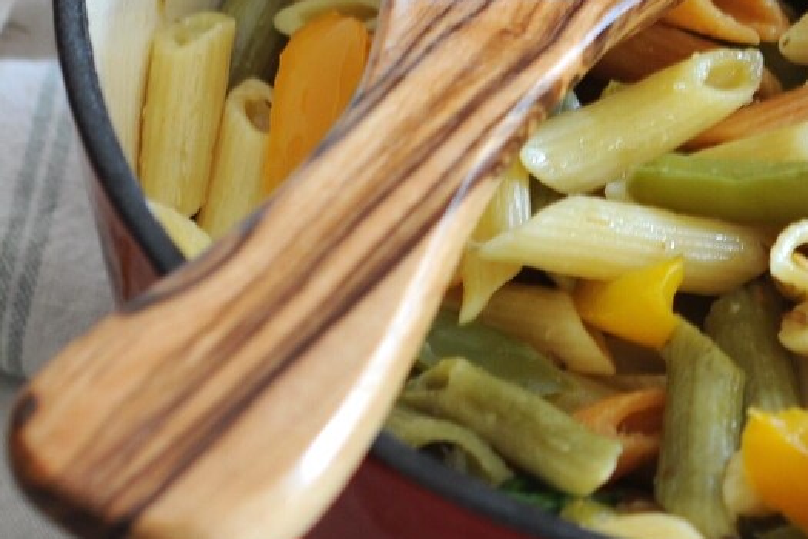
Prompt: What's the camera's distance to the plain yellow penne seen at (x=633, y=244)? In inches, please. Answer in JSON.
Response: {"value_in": 16.5}

